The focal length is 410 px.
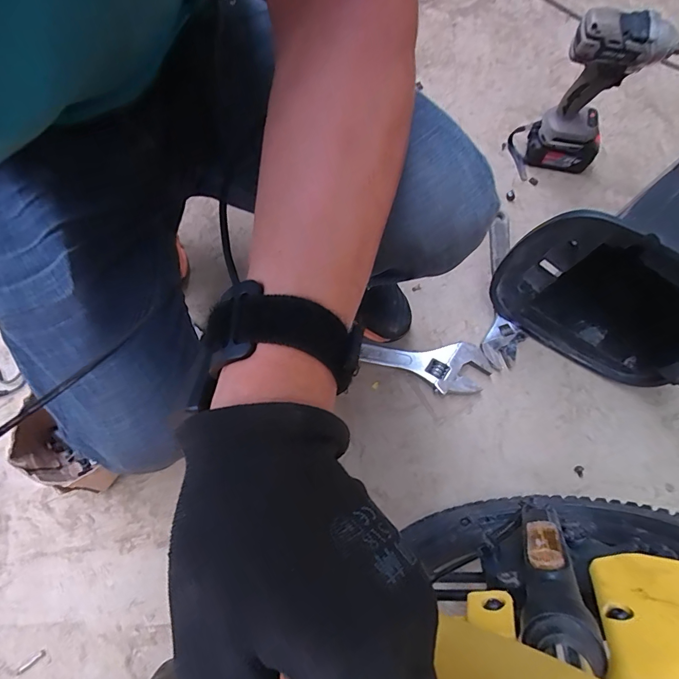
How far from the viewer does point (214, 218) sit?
0.75 metres

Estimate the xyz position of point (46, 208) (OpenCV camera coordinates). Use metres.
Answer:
(-0.242, -0.108, 0.341)

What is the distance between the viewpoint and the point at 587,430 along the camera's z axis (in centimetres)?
66.0

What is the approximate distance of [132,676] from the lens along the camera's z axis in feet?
1.76

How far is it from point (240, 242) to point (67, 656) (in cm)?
66.3

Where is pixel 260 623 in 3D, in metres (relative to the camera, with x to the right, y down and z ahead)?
(-0.021, 0.076, 0.108)

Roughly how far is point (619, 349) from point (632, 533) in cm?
30.8

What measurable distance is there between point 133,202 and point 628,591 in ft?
1.64

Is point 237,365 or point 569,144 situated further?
point 569,144

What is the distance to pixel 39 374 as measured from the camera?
1.186 ft

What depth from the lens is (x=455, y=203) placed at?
0.837 feet

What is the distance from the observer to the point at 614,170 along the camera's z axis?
87.7 centimetres

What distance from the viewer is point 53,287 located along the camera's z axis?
33.7cm

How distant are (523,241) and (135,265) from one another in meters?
0.48

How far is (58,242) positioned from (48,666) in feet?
1.90

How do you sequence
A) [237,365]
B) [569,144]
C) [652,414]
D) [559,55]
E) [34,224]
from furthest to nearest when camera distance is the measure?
[559,55] → [569,144] → [652,414] → [34,224] → [237,365]

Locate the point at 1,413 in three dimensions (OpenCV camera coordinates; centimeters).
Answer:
(-52.6, 11.5, 63.3)

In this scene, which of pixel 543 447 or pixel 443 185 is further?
pixel 543 447

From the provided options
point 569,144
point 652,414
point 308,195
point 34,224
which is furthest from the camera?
point 569,144

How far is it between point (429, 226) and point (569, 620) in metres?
0.24

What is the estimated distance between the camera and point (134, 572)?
1.896 ft

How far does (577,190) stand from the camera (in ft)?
2.65

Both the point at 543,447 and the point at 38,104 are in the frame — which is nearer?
the point at 38,104
